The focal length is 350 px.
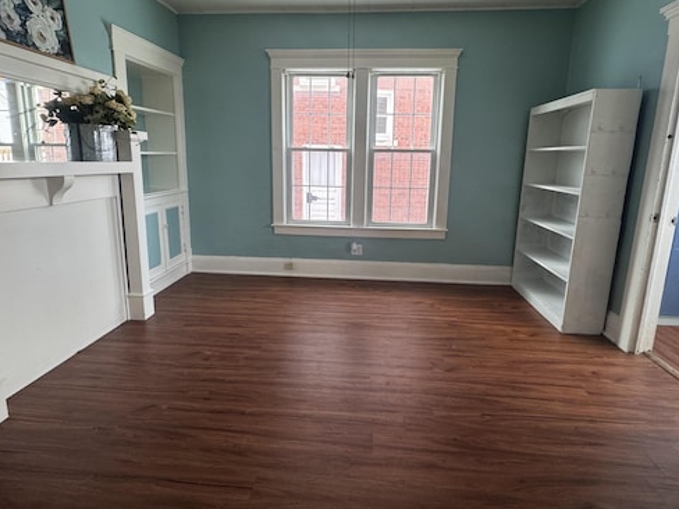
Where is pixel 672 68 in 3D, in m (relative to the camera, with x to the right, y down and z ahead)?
(2.05, -1.15, 2.02)

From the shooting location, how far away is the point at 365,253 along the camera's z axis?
3881 millimetres

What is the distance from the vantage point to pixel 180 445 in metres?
1.70

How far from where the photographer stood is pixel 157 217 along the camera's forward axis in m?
3.43

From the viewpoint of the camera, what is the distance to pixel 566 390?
2.09m

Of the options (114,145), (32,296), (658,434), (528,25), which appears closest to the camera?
(658,434)

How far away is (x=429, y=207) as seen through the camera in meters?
3.71

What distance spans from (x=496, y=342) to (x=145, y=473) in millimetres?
2225

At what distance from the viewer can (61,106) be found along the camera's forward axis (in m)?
2.16

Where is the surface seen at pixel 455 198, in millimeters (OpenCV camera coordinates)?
(1221, -610, 3619)

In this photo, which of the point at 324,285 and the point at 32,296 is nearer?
the point at 32,296

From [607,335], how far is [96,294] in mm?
3771

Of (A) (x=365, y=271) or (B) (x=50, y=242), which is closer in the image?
(B) (x=50, y=242)

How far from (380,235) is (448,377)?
1864 millimetres

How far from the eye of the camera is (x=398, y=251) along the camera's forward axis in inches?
150

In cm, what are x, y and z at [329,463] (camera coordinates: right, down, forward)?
(-4, 89, 161)

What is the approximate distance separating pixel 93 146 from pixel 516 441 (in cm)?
297

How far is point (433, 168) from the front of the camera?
3608 mm

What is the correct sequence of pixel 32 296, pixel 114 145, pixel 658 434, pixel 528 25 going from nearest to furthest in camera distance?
pixel 658 434 < pixel 32 296 < pixel 114 145 < pixel 528 25

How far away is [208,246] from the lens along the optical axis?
4.03m

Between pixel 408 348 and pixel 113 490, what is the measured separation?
1.73m

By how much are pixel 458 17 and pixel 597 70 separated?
131cm

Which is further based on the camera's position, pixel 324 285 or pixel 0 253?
pixel 324 285
